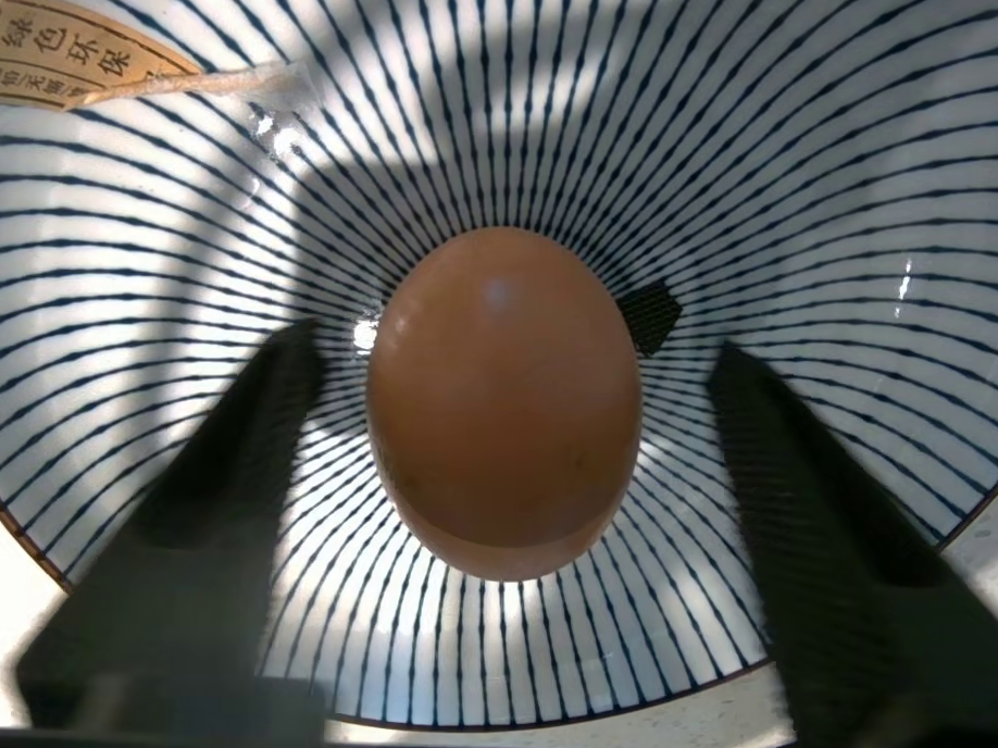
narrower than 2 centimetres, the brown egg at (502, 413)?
No

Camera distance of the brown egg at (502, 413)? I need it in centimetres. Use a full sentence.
The range from the camera to the brown egg at (502, 413) is 9.8 centimetres.

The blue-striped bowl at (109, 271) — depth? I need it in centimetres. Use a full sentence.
The camera is separated from the blue-striped bowl at (109, 271) by 11.2 centimetres.

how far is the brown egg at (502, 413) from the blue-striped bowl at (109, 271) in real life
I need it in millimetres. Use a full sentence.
From the blue-striped bowl at (109, 271) to the brown egg at (502, 413) it is 68 millimetres.

